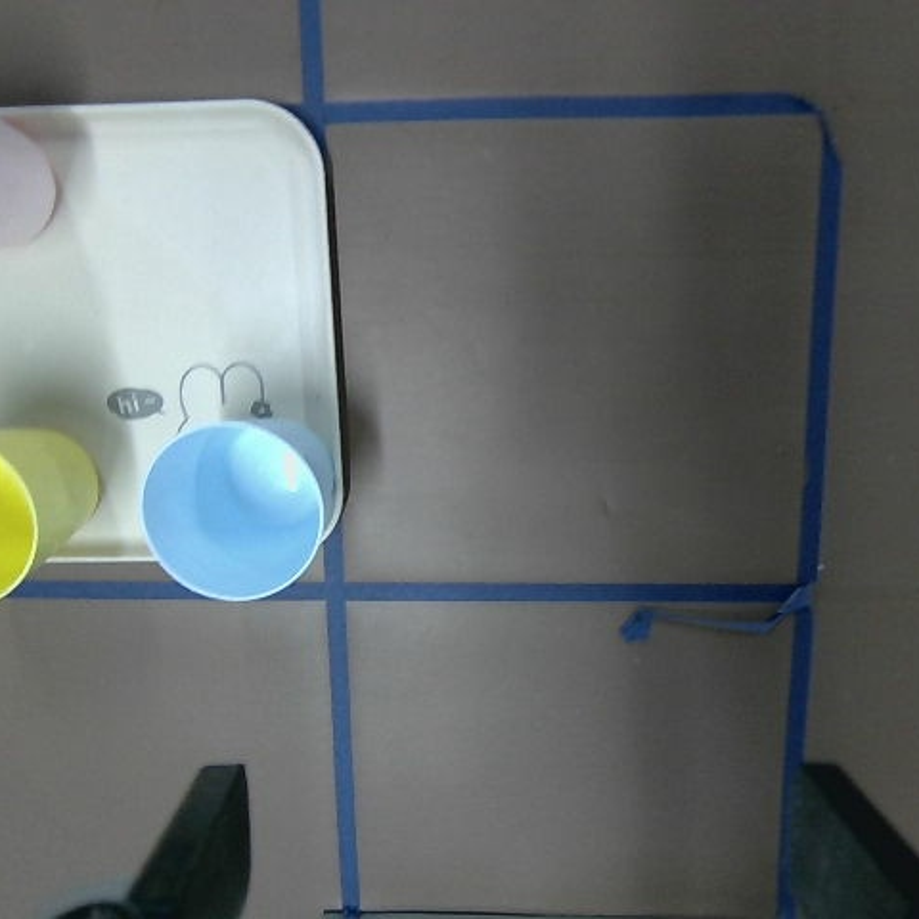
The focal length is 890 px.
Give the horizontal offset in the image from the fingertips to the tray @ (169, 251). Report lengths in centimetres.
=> Roughly 15.4cm to the left for the tray @ (169, 251).
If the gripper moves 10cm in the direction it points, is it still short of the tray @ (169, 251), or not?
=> yes
